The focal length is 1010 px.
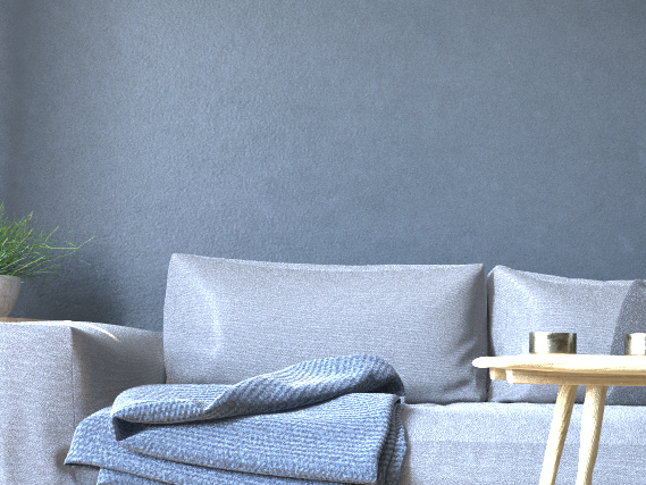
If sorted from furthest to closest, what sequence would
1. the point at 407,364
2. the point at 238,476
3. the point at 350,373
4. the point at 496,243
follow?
the point at 496,243
the point at 407,364
the point at 350,373
the point at 238,476

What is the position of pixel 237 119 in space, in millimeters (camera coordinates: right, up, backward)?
(-254, 369, -3087)

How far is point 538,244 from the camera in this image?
3.01m

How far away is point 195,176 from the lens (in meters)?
3.07

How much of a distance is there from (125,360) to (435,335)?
0.79m

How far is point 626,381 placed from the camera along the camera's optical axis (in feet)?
4.25

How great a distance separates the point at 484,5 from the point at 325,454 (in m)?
1.68

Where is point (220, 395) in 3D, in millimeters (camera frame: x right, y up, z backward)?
(-205, -310, -2059)

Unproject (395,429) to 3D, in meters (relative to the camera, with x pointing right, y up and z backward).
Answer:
(0.15, -0.39, -2.09)

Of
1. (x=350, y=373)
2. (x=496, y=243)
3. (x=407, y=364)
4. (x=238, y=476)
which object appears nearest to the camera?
(x=238, y=476)

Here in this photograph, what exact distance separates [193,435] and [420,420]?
0.48 meters

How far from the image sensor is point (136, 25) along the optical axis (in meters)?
3.13

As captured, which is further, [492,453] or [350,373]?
[350,373]

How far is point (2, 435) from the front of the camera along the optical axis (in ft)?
6.89

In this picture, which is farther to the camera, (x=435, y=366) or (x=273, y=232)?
(x=273, y=232)

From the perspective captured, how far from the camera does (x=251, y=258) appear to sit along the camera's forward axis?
9.97 feet

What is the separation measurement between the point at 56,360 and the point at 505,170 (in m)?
1.51

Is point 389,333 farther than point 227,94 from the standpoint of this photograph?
No

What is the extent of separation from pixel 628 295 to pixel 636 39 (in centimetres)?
93

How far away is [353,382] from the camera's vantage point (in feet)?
7.39

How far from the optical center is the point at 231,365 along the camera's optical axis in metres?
2.61

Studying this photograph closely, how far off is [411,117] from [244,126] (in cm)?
51

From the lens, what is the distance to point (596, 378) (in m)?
1.30
